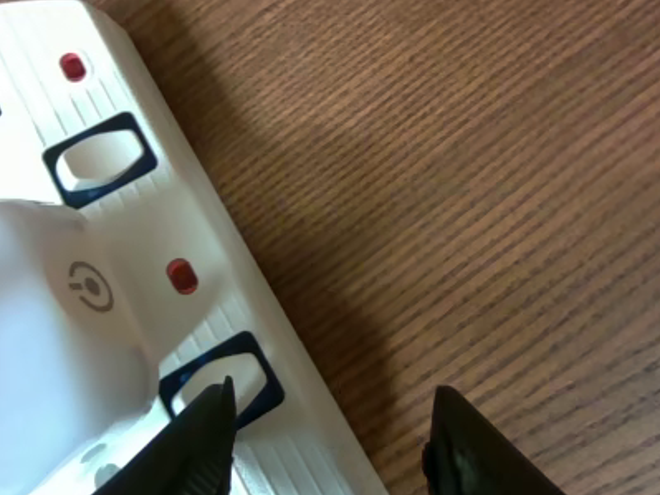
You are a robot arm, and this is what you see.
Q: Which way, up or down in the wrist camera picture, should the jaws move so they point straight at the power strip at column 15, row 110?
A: Up.
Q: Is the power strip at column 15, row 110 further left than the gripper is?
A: Yes.
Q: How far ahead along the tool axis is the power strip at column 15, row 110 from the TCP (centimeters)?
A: Roughly 4.1 cm.
